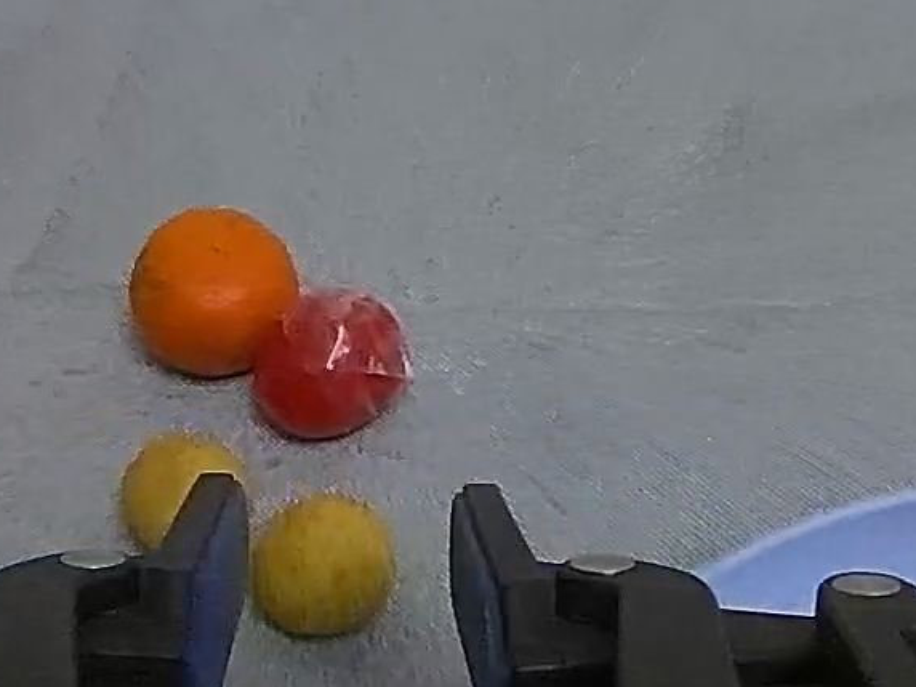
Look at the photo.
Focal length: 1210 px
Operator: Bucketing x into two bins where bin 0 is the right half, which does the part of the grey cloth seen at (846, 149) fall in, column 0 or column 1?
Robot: Column 0.
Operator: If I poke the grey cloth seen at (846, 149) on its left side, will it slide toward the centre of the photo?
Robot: No.
